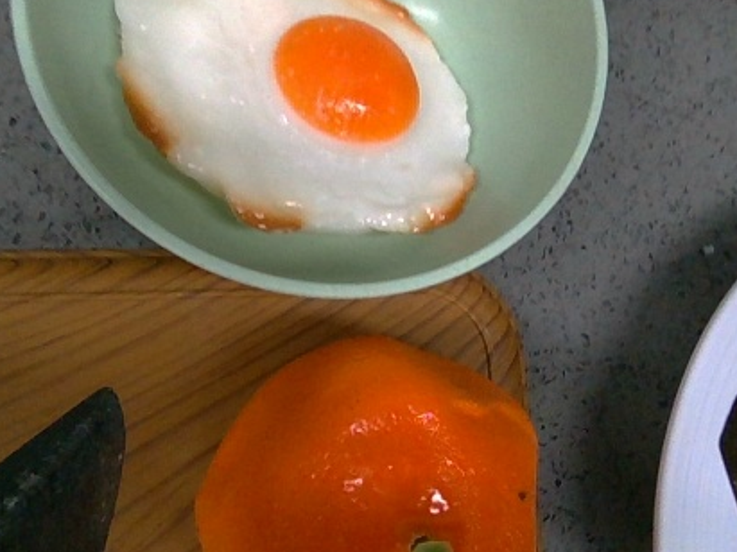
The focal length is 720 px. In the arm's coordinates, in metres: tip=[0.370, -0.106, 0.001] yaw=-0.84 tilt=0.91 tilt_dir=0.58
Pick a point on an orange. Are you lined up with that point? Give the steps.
Orange: pixel (381, 522)
Spot straight below the gripper: (372, 449)
Error right in the image ≈ 0.002 m
Error up in the image ≈ -0.013 m
Image right, in the arm's axes = (cos(yaw), sin(yaw)) = (cos(-0.84), sin(-0.84)) = (0.667, -0.745)
Image up, in the arm's axes = (-sin(yaw), cos(yaw)) = (0.745, 0.667)
Move = error right * image right + error up * image up = 0.002 * (0.667, -0.745) + (-0.013) * (0.745, 0.667) = (-0.008, -0.010) m
Goal = tip + move = (0.370, -0.106) + (-0.008, -0.010) = (0.362, -0.116) m
Length of the move = sqrt((-0.008)^2 + (-0.010)^2) = 0.013 m
Lined up (within 0.02 m)? 0.013 < 0.02, so yes
